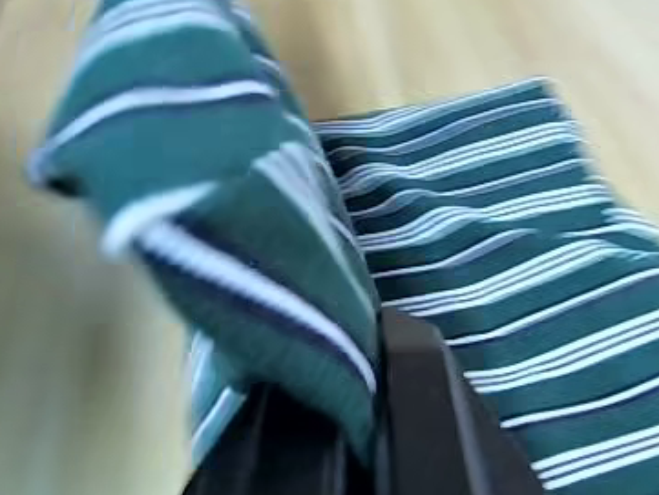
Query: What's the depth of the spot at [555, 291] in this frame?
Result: 6.8 in
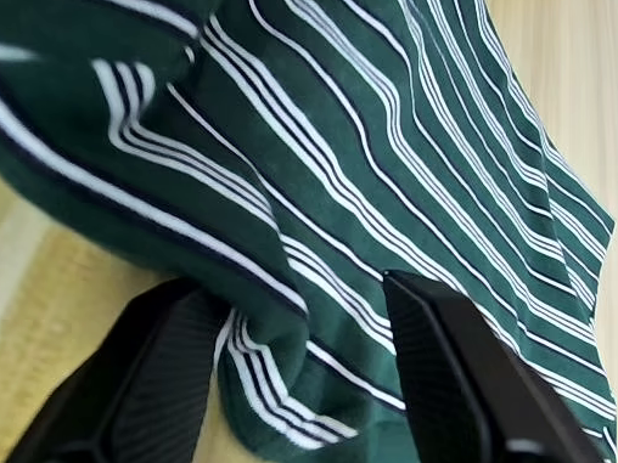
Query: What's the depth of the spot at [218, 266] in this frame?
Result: 3.1 in
